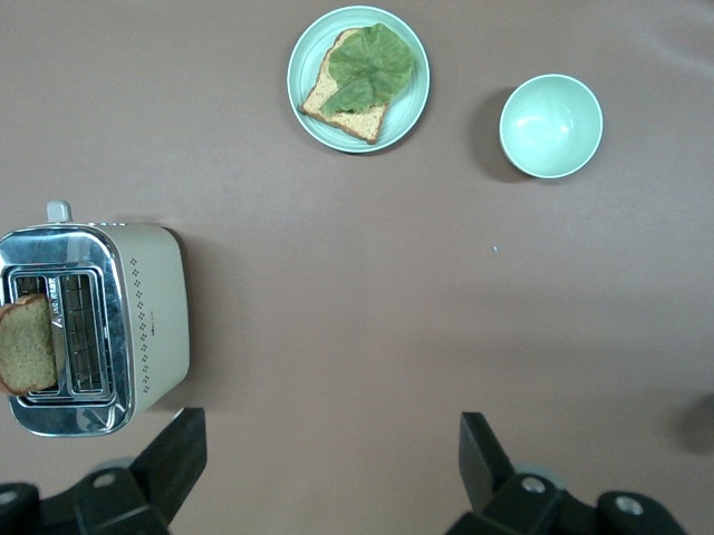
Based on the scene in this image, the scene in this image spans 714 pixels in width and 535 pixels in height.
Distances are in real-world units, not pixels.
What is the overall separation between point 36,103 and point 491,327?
30.08 inches

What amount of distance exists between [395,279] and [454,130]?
233 millimetres

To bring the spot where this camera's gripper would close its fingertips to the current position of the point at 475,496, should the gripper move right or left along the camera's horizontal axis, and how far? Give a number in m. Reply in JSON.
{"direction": "right", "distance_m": 0.044}

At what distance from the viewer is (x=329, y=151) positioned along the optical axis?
0.636 meters

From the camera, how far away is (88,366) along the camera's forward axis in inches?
21.11

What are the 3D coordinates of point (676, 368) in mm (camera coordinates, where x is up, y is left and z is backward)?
(-146, -479, -649)

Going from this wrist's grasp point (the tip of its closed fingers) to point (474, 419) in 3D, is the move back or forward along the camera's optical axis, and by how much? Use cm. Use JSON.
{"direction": "back", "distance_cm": 2.4}

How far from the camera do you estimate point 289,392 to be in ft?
2.217

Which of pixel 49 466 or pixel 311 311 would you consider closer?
pixel 311 311

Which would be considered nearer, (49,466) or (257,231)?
(257,231)

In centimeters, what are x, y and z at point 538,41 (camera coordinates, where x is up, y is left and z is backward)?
(32.9, -25.3, -61.1)

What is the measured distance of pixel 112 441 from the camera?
0.696 meters

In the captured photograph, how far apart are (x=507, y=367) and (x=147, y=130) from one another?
0.649 metres

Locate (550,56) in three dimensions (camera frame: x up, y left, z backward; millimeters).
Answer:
(309, -271, -612)

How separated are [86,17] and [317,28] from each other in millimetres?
344

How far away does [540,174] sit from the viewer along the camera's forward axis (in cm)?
59.7

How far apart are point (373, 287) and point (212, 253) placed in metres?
0.250

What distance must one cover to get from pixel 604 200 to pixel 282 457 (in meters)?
0.629

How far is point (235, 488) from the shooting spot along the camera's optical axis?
0.695 m

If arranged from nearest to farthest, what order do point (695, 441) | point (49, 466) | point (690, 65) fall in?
point (690, 65) < point (695, 441) < point (49, 466)

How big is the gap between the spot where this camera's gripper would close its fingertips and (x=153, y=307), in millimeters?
473

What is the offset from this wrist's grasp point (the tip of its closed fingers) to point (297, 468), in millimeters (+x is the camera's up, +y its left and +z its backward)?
(-252, 91, -524)

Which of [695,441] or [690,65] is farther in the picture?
[695,441]

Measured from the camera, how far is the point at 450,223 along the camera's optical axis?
640mm

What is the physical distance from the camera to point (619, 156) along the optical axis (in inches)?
24.48

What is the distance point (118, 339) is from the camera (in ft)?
1.660

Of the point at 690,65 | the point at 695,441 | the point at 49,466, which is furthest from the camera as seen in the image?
the point at 49,466
